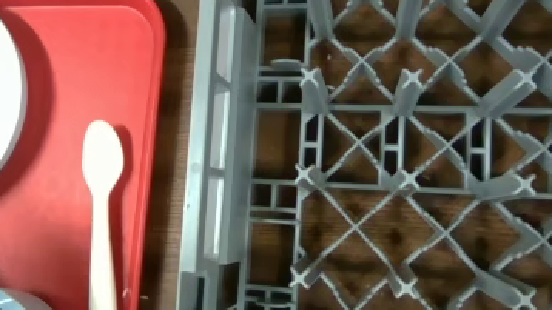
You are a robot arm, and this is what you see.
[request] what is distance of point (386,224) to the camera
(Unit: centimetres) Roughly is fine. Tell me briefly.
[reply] It's roughly 33 centimeters from the lens.
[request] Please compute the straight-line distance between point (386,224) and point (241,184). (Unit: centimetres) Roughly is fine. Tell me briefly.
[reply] Close to 10 centimeters.
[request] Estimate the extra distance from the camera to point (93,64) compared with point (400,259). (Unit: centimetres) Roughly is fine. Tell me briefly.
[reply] Estimated 6 centimeters.
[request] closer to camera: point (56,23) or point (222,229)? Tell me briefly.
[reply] Point (222,229), I think.
